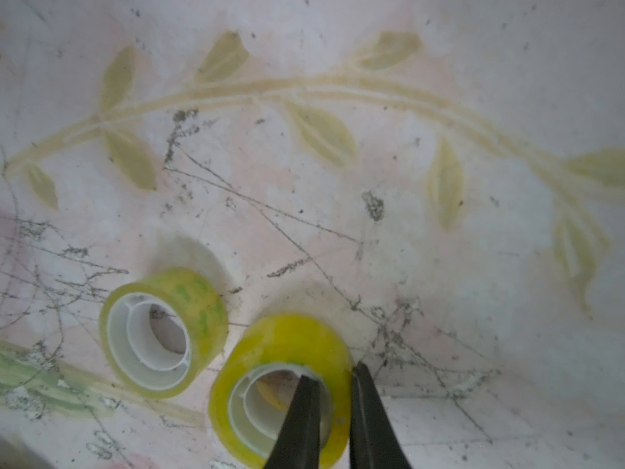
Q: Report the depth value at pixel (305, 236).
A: Roughly 3.8 in.
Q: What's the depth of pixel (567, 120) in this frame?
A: The depth is 2.8 in.
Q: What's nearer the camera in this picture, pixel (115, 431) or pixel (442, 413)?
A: That's pixel (442, 413).
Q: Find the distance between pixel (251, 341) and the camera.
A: That's 3.5 in.
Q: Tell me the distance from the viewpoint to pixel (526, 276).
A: Depth: 3.2 in.
